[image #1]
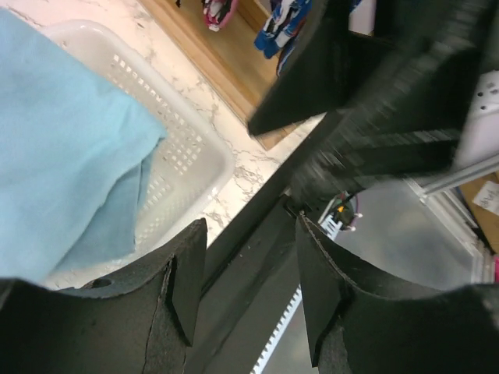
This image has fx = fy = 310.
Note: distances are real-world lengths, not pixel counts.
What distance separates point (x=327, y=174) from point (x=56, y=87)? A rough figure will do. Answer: 12 in
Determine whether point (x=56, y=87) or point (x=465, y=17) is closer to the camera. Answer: Point (x=465, y=17)
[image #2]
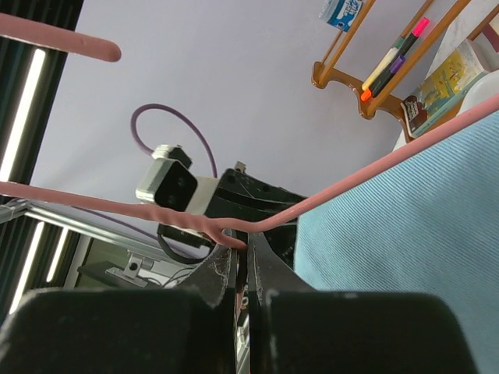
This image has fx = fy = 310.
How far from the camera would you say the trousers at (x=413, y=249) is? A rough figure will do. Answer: 6 in
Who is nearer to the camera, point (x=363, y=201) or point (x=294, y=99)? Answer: Point (x=363, y=201)
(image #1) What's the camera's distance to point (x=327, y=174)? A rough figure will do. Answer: 5 in
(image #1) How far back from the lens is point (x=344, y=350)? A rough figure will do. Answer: 3 in
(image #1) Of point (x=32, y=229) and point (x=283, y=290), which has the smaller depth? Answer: Point (x=32, y=229)
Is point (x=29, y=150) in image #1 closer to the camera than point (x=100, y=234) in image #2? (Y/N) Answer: Y
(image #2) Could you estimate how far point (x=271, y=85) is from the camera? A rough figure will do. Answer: 34 in
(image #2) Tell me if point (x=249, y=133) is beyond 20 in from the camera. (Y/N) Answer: Y
